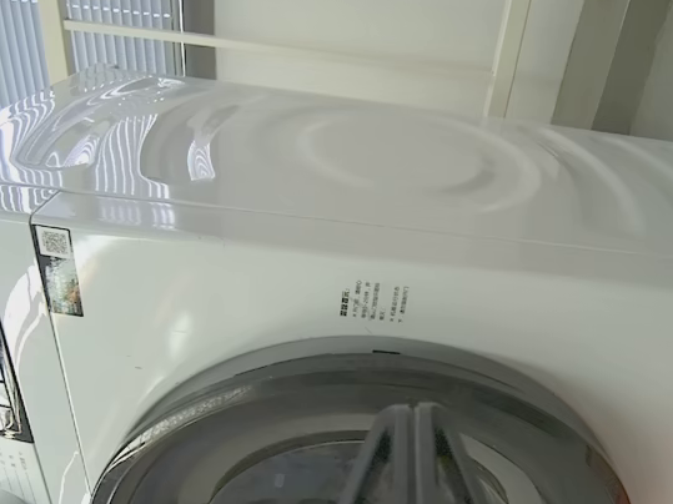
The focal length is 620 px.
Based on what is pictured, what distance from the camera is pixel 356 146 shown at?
0.636 metres

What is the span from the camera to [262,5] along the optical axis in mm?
1243

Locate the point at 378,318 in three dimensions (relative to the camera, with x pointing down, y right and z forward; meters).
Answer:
(0.048, 0.030, 0.436)

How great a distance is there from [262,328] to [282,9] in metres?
0.951

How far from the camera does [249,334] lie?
451 mm

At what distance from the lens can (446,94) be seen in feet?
4.349

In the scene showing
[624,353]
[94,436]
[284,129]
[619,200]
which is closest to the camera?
[624,353]

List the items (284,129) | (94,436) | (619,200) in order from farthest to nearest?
(284,129), (619,200), (94,436)

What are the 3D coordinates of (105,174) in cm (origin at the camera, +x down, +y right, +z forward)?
(-5.9, -18.2, 52.3)

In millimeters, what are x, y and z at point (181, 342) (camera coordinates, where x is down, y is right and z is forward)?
(67, -114, 456)

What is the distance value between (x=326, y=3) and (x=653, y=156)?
2.455 feet

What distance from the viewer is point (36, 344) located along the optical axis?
0.469m

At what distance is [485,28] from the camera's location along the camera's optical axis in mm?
1263

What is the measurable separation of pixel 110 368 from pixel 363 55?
0.982 metres

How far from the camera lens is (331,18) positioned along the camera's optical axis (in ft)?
4.189

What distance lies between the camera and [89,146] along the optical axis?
1.896ft

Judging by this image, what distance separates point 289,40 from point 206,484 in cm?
101.3

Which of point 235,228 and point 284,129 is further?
point 284,129

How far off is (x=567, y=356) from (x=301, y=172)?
27.7cm

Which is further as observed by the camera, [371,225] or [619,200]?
[619,200]

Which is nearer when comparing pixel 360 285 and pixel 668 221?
pixel 360 285

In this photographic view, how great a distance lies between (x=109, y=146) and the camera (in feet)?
1.914

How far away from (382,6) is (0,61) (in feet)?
2.519
